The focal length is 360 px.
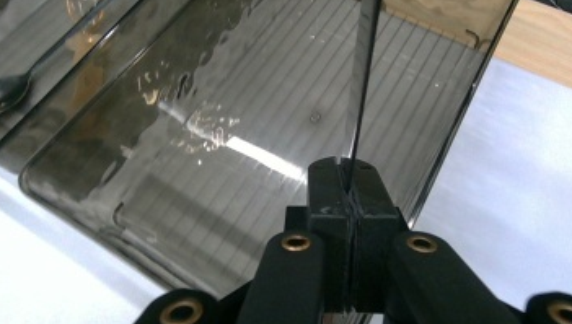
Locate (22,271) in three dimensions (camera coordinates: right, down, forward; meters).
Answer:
(-0.157, 0.065, 0.217)

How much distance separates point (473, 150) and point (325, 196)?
0.605 feet

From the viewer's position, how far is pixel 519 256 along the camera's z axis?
203 mm

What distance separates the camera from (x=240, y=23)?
0.834ft

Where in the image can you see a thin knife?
(365,69)

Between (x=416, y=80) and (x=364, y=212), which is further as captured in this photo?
(x=416, y=80)

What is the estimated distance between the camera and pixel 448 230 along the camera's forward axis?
0.21 meters

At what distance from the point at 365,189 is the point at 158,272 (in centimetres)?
16.6

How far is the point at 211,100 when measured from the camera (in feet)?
0.83

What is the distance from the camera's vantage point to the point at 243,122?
246 millimetres

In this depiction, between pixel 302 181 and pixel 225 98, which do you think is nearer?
pixel 302 181

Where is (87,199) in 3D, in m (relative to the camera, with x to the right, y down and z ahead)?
(-0.127, 0.024, 0.232)

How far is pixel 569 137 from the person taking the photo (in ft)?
0.75

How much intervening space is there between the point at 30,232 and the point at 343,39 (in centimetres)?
24.8

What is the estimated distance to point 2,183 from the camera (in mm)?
239

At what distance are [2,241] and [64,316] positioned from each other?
65 millimetres

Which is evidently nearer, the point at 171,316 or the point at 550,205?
the point at 171,316

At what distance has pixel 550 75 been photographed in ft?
0.81
